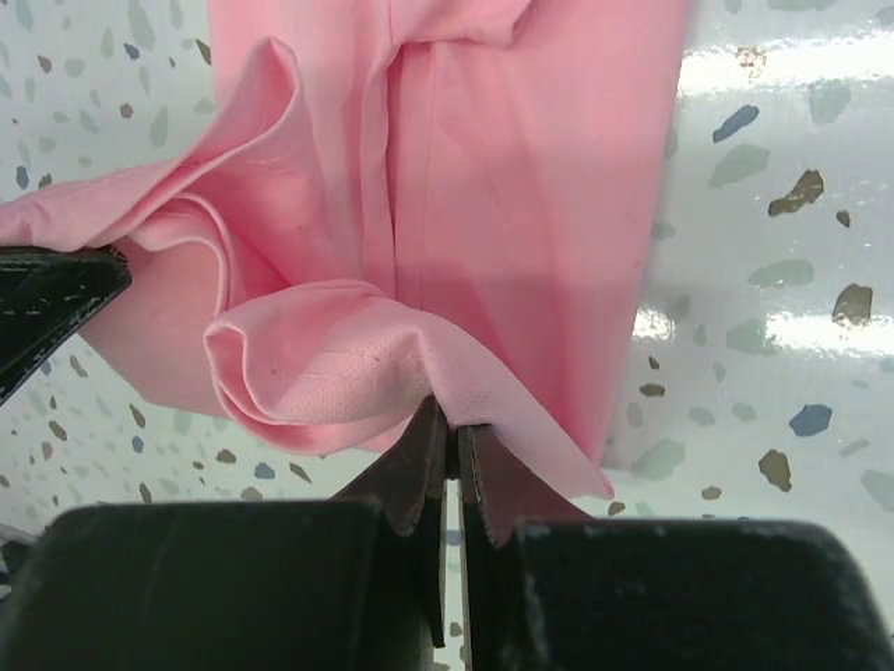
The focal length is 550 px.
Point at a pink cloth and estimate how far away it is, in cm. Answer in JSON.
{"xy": [408, 213], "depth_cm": 25.0}
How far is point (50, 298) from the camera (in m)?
0.16
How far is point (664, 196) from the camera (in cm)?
21.0
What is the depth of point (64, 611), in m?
0.03
